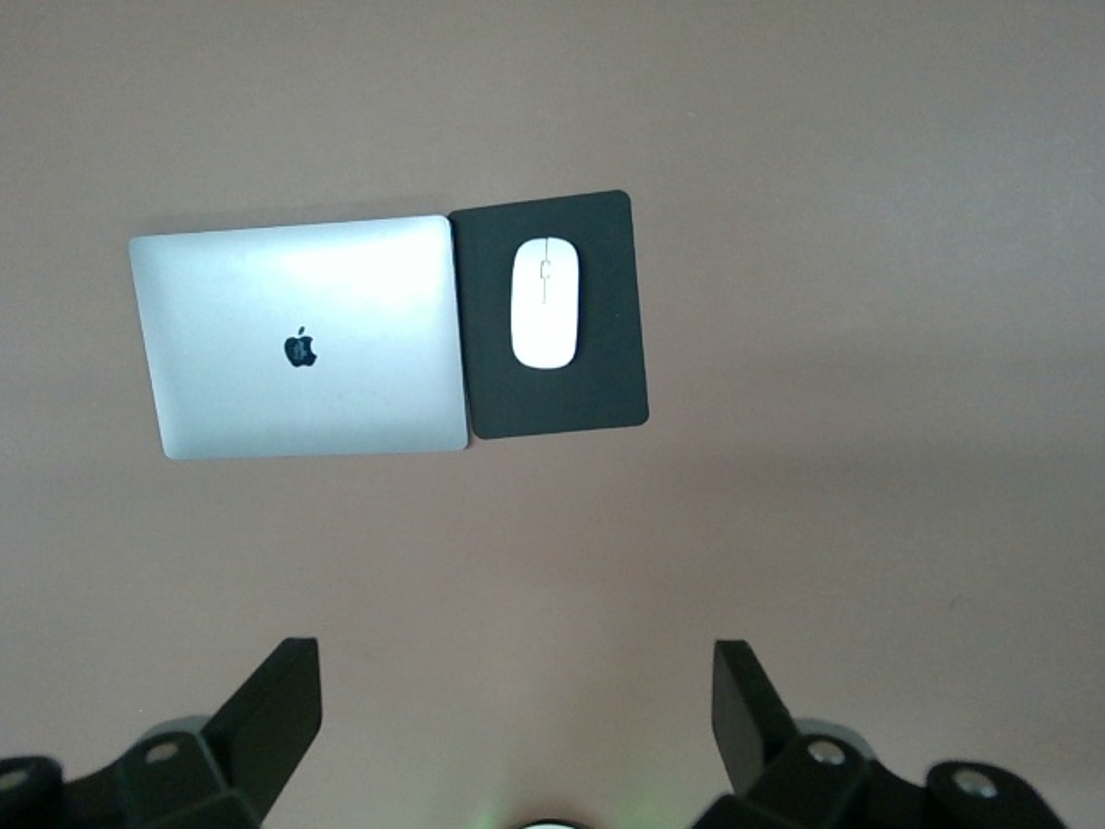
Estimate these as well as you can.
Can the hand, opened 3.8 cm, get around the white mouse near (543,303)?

nope

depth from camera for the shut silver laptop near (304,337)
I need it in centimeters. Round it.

61

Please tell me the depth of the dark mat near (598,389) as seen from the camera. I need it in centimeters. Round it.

61

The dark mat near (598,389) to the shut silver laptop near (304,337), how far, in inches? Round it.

11

